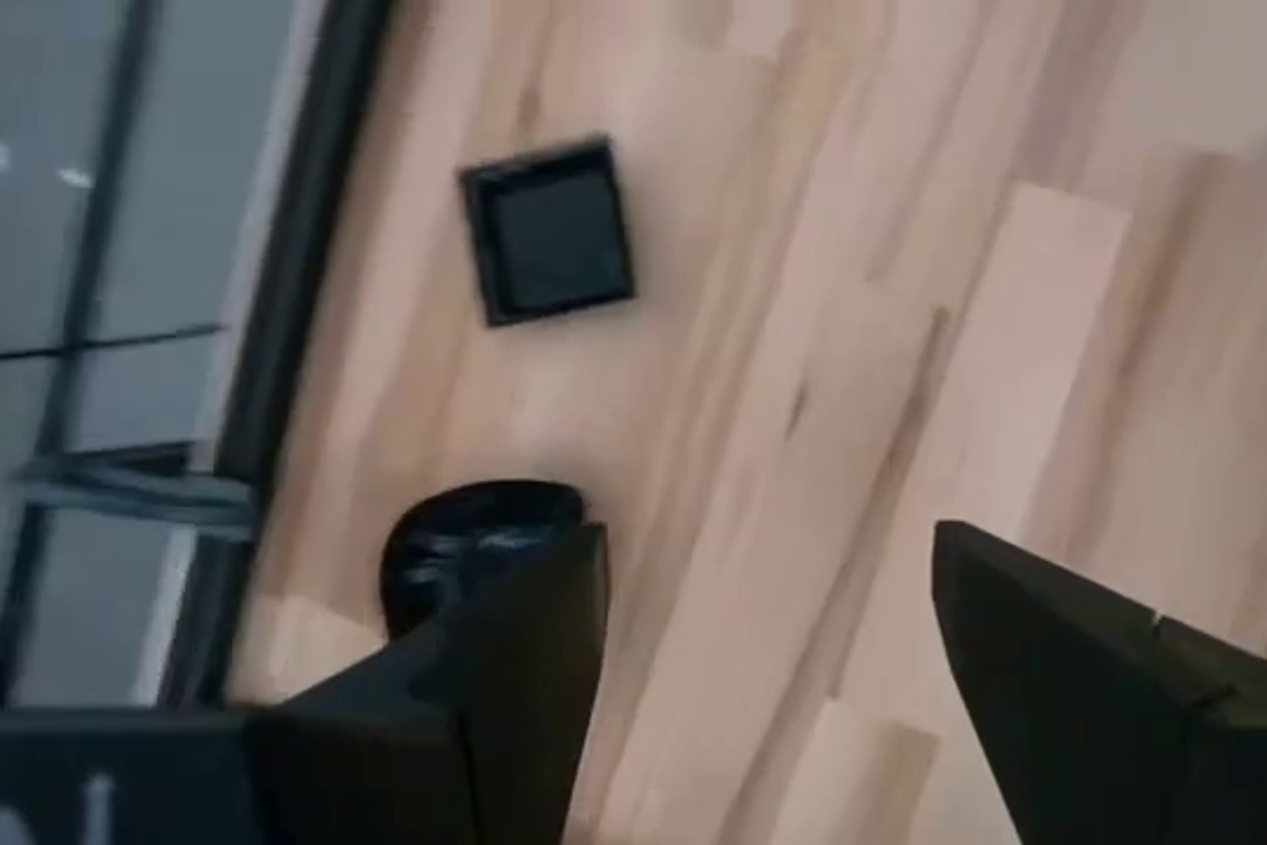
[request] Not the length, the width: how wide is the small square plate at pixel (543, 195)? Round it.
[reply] I'd say 6cm.
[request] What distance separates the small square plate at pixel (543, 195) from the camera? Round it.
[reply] Depth: 29cm.
